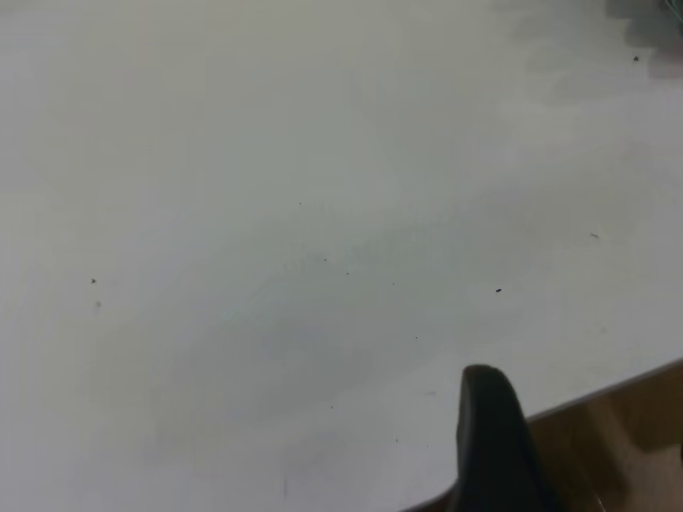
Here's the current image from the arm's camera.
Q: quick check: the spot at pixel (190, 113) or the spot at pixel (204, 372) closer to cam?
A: spot at pixel (204, 372)
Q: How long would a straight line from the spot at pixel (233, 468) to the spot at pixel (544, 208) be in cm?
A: 28.1
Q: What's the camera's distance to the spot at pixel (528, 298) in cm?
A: 44.7
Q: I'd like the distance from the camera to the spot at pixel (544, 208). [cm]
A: 47.9
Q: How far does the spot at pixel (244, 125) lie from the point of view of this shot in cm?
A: 51.9
